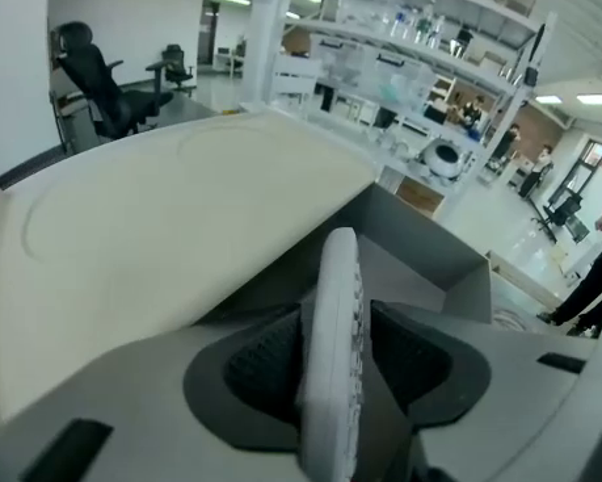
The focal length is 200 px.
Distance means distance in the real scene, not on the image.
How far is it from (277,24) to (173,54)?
12.086 feet

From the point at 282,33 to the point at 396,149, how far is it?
1.635 m

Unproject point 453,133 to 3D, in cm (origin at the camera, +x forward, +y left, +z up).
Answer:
(94.2, -99.6, 68.8)

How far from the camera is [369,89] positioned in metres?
1.055

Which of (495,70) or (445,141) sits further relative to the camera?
(445,141)

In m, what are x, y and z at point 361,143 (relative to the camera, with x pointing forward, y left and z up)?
(1.528, -0.514, 0.842)

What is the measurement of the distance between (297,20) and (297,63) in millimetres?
658

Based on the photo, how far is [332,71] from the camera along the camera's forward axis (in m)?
1.145

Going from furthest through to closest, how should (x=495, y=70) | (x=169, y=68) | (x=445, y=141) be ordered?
(x=169, y=68)
(x=445, y=141)
(x=495, y=70)

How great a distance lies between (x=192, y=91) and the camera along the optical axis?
3.804 meters

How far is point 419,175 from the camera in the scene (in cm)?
123.3

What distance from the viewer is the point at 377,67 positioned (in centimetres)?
89.5

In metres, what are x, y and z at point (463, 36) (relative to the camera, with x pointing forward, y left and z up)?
(0.579, -1.015, 1.298)

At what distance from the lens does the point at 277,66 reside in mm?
962

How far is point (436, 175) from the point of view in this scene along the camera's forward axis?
1.192m

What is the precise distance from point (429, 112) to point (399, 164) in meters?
0.466

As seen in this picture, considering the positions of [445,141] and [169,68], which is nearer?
[445,141]

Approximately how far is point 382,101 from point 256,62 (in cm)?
139.6

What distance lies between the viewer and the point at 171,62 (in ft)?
9.752

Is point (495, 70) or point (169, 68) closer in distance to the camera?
point (495, 70)

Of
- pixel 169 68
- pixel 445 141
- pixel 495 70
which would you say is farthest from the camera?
pixel 169 68

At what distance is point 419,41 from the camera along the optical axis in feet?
2.381

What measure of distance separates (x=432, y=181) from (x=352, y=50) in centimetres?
112.2
